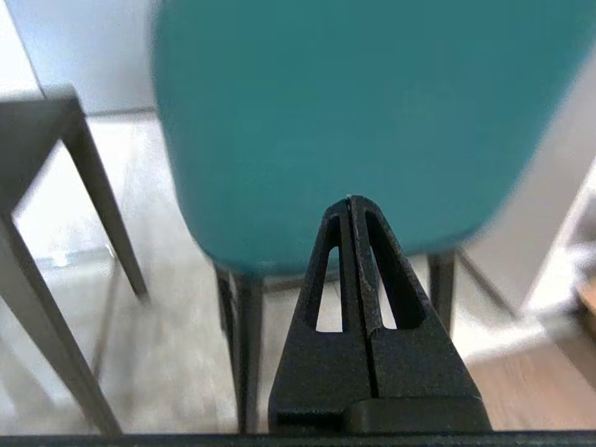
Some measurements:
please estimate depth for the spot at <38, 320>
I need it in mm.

559mm

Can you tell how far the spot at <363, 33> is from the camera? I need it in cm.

24.1cm

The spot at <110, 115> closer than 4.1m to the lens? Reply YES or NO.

YES

